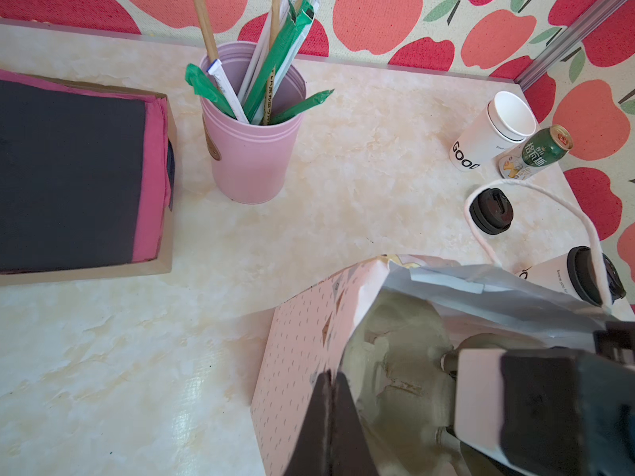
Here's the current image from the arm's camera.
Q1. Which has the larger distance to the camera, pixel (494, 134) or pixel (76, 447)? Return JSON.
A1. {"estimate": "pixel (494, 134)"}

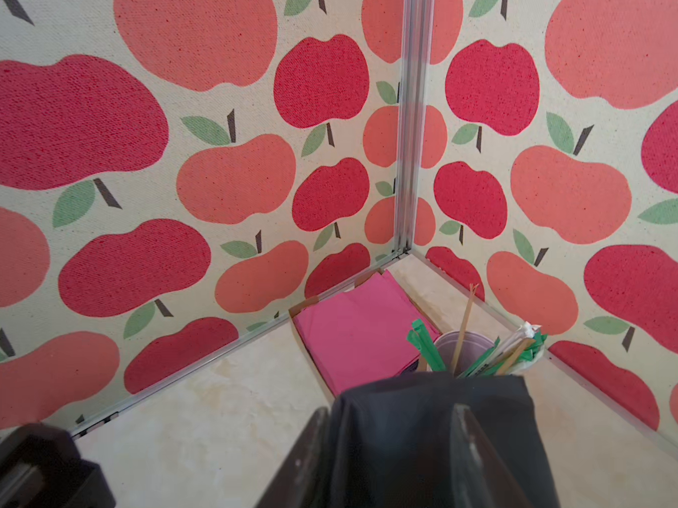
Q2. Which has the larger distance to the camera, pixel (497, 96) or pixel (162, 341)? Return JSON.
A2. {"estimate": "pixel (162, 341)"}

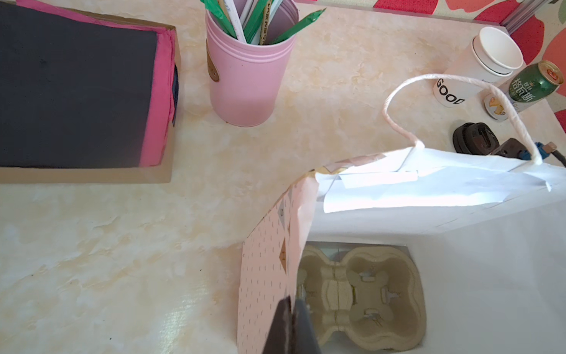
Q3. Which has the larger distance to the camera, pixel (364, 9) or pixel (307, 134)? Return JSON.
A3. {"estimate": "pixel (364, 9)"}

